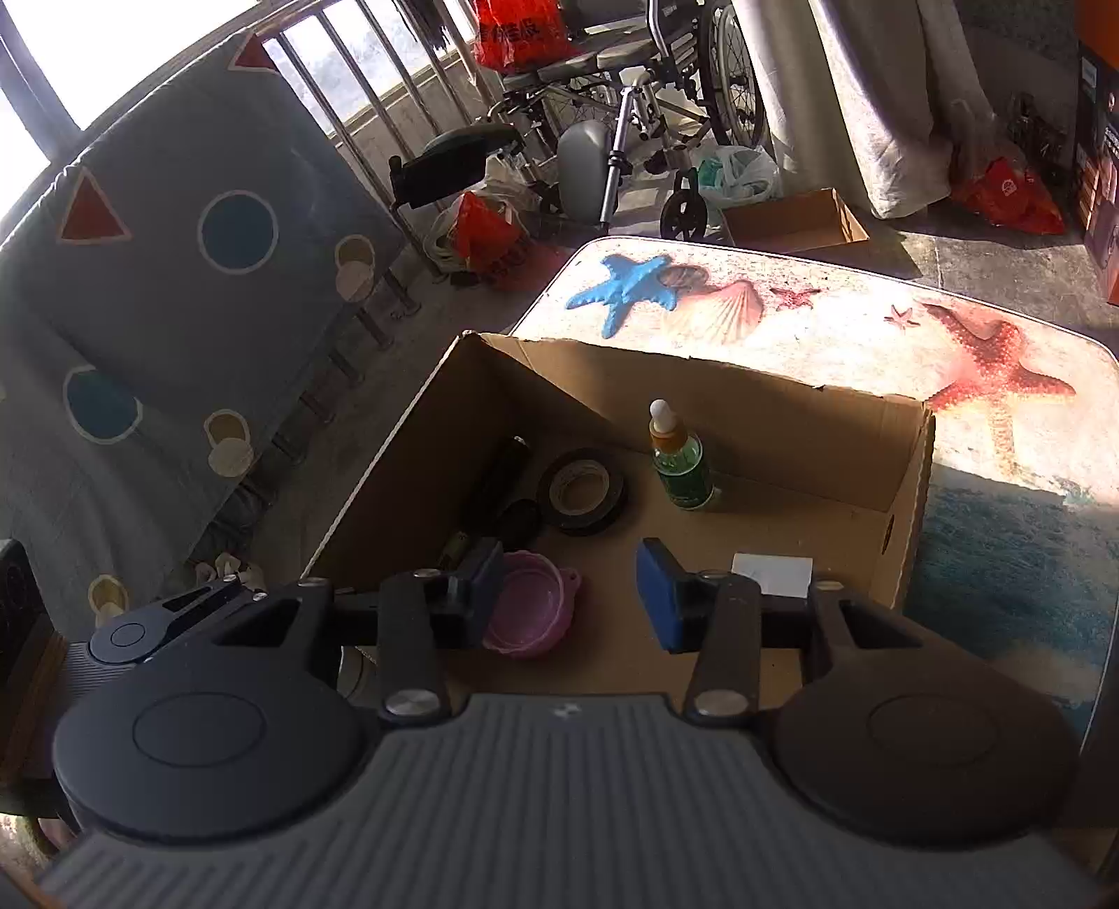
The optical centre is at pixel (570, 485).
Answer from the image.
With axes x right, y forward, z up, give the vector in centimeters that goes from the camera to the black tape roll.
[1.2, 39.6, -4.6]
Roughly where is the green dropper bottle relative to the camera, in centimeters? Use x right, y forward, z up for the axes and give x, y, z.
[6.9, 32.0, -2.2]
